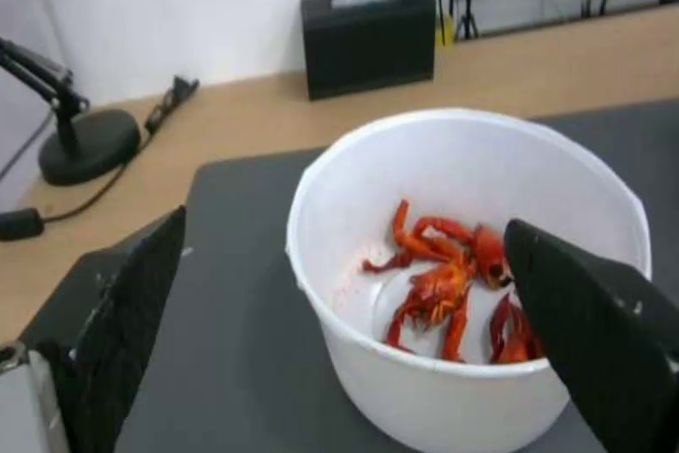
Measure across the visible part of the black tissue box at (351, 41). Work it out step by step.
Actual size ≈ 19.4 cm
Edge pixels: (304, 49), (434, 28)
Apparent size = √((434 - 304)² + (49 - 28)²) = 132 px
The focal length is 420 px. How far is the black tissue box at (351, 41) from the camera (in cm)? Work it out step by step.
Depth = focal length · actual size / apparent size = 420 · 19.4 / 132 = 61.7 cm
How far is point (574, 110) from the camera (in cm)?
53.6
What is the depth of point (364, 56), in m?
0.628
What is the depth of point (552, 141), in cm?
32.9
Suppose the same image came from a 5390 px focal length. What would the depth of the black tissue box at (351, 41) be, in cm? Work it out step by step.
Depth = focal length · actual size / apparent size = 5390 · 19.4 / 132 = 792.2 cm
